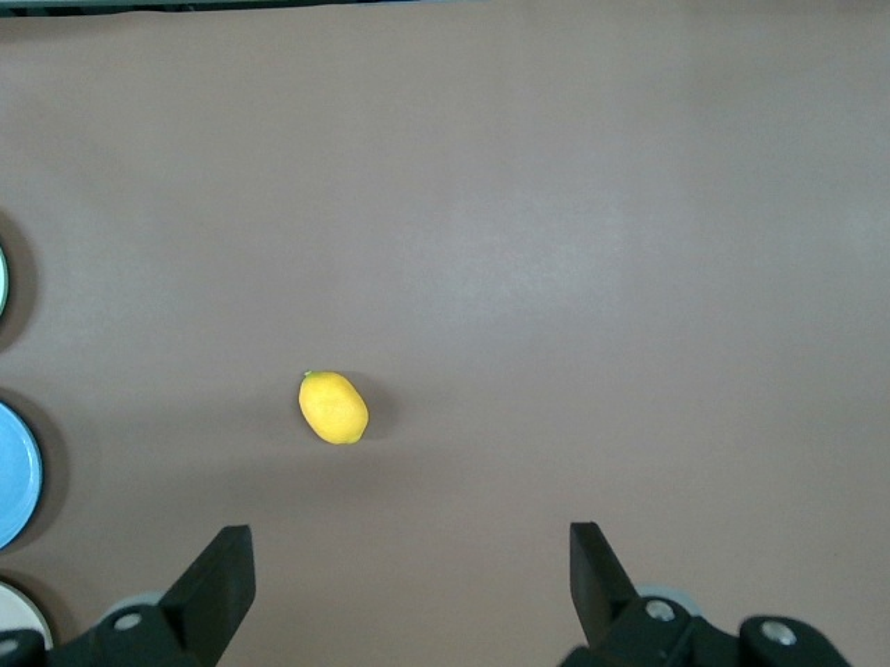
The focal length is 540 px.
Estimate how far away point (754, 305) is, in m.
0.627
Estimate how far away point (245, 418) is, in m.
0.619
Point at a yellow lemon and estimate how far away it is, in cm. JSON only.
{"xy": [334, 406], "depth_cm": 56.8}
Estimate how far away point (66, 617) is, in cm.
61.9
